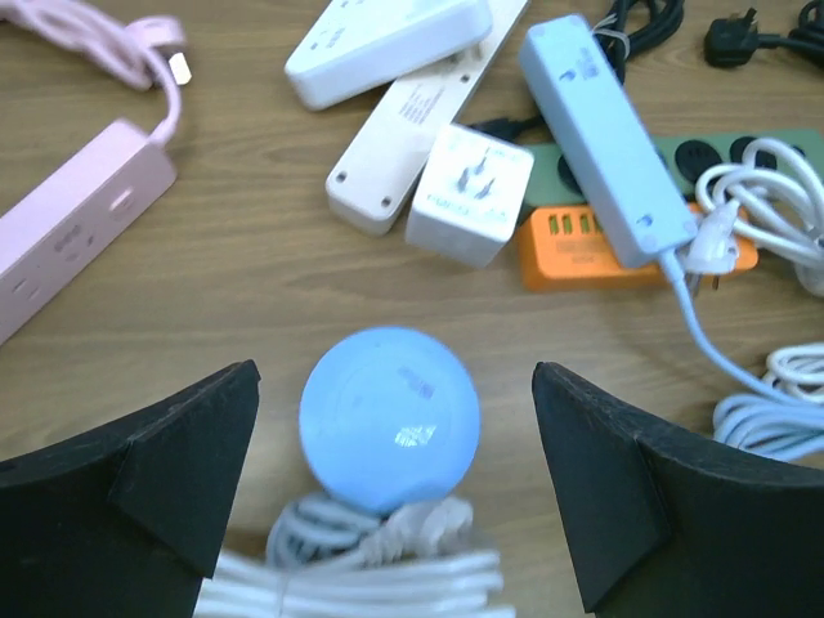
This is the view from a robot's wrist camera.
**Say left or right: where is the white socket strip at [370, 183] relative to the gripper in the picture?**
Left

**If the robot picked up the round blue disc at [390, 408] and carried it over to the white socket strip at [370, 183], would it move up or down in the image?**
Up

